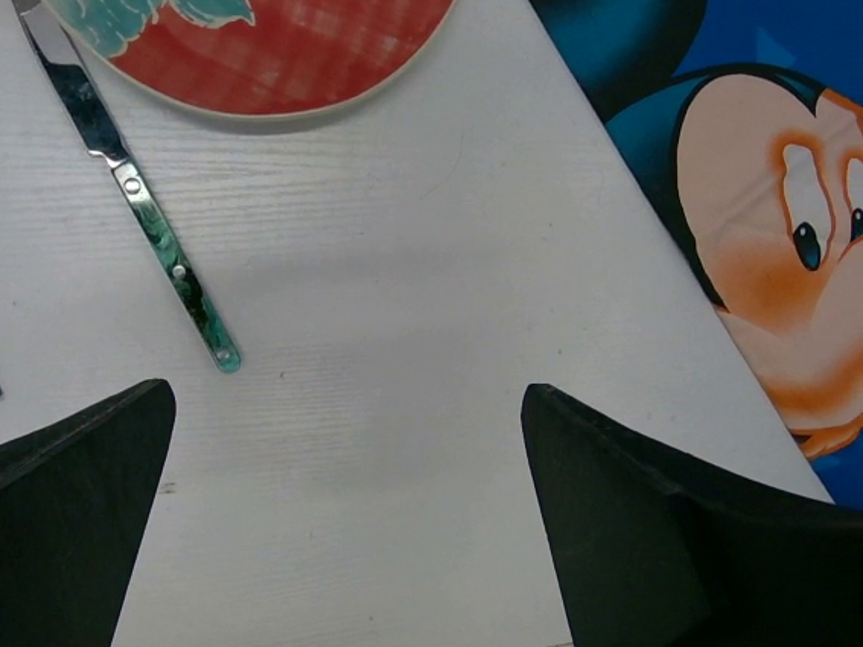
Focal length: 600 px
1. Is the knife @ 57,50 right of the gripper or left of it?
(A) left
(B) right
A
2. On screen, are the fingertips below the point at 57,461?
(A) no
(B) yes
A
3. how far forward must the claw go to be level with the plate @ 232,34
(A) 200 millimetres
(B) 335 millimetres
A
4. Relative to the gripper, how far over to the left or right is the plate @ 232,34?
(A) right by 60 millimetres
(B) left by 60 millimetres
B
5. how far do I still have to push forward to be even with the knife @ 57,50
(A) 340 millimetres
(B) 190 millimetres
B
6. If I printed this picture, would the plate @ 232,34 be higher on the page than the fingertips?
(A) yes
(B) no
A
